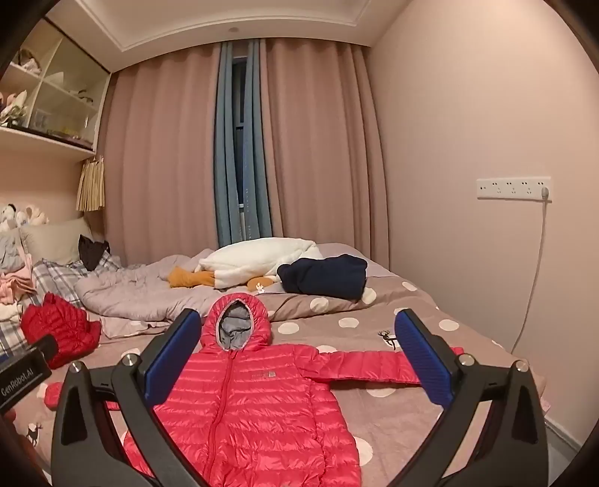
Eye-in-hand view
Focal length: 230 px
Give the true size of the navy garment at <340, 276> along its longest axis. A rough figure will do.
Approximately 0.32 m.
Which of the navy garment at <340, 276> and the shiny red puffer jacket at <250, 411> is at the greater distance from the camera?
The navy garment is further.
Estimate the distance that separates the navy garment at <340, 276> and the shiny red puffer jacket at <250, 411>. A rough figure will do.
Somewhere around 0.56 m.
